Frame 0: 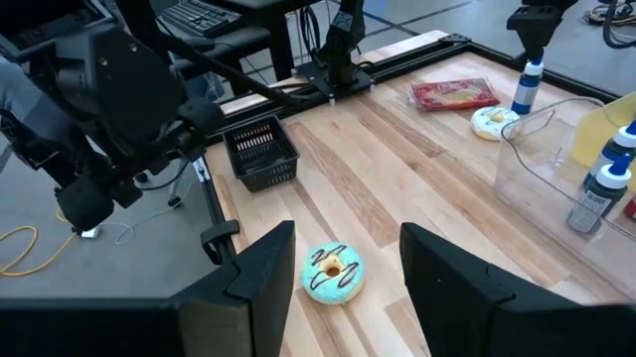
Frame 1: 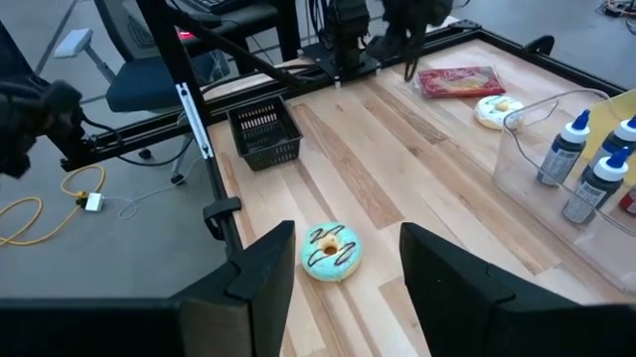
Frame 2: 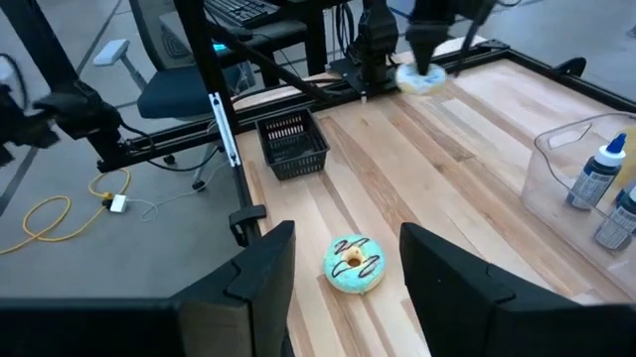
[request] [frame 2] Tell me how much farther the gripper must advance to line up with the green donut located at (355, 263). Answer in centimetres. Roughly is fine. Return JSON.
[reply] {"result_cm": 26}
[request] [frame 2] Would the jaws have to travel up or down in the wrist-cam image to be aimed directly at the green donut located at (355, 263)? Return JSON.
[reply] {"result": "down"}
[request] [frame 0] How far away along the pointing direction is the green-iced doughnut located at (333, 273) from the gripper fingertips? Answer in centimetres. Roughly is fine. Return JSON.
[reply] {"result_cm": 25}
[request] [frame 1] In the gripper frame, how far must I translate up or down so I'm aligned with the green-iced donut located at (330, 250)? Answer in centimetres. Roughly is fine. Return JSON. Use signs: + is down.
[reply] {"down_cm": 18}
